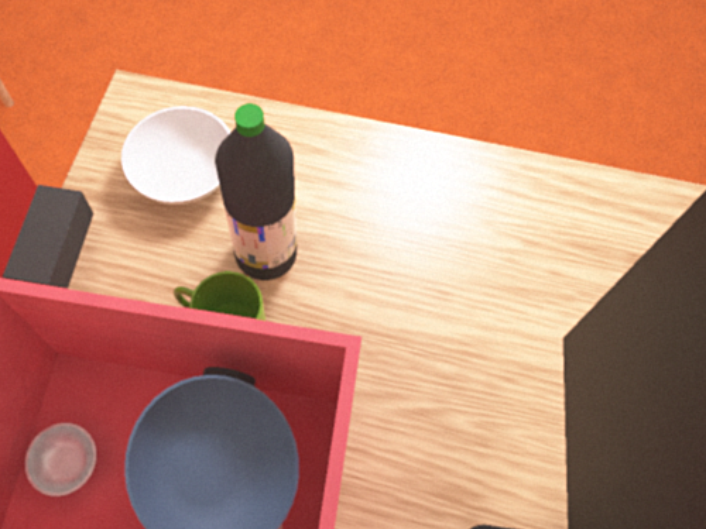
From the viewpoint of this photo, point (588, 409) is 72.7 centimetres away.
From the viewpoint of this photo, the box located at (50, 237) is 91.2 centimetres away.
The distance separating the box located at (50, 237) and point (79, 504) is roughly 34.3 centimetres.
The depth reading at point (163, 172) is 103.3 centimetres.
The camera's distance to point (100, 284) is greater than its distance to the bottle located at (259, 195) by 18.7 centimetres.
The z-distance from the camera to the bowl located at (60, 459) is 84.7 centimetres.
